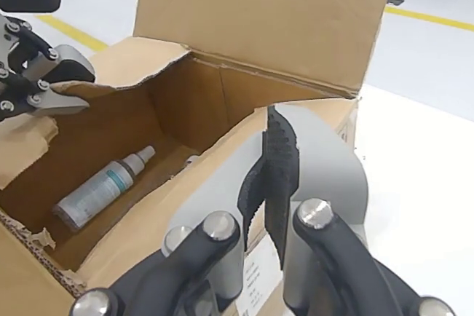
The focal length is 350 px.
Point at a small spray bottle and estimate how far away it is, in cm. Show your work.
Position in the image: (104, 186)
Edges: (63, 220), (151, 147)
Span in pixels = sqrt((151 - 63)^2 + (220 - 147)^2) = 114 px
True span: about 12.7 cm
Depth = focal length * true span / span in pixels = 350 * 12.7 / 114 = 39.0 cm
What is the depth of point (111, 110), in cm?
39.8
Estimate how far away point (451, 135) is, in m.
0.479
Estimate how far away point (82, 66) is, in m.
0.311
